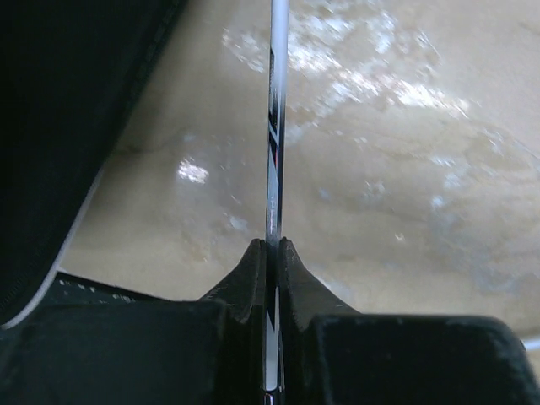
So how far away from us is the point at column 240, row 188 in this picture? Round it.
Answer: I'd estimate 0.22 meters.
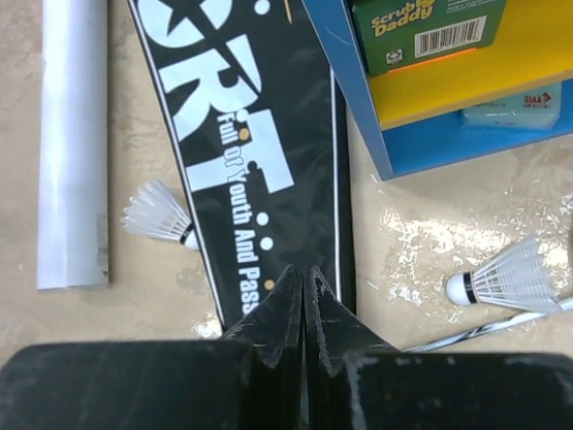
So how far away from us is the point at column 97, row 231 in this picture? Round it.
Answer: I'd estimate 0.43 meters.
